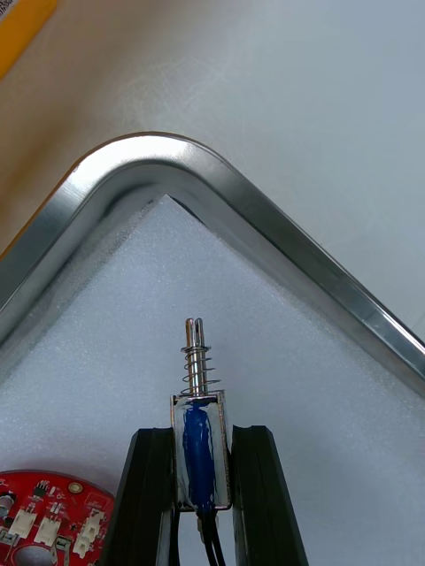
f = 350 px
### Need depth of pixel (152, 365) from the camera. Give it in centimetres.
16.3

### How much further from the lens than pixel (137, 455) is pixel (381, 153) (centimetres)?
7.5

### How far off is pixel (407, 72) from whoever took this picture (centimetres)?
15.9

### At what distance from the camera does pixel (407, 339) appear (centimetres)?
14.4

